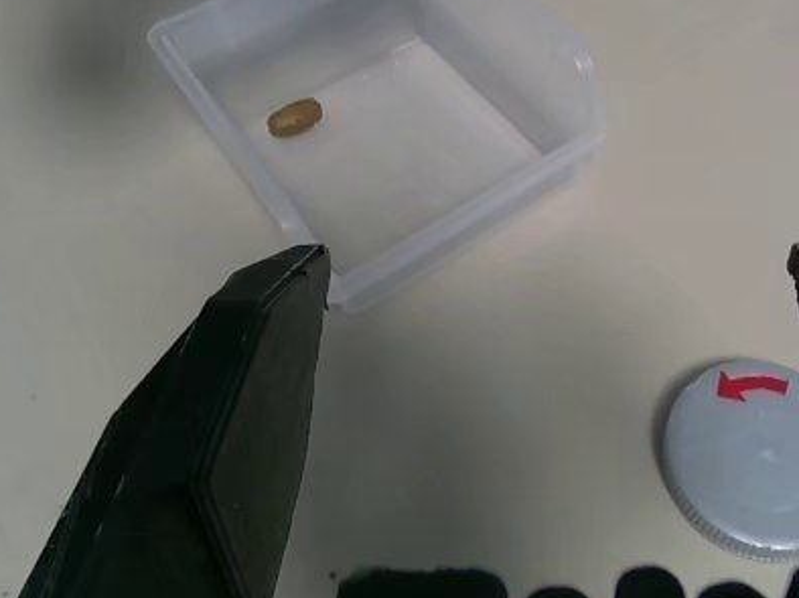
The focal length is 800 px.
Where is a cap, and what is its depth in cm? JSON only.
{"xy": [745, 459], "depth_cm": 20.4}
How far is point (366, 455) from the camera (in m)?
0.215
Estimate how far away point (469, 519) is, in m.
0.203
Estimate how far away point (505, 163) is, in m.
0.273
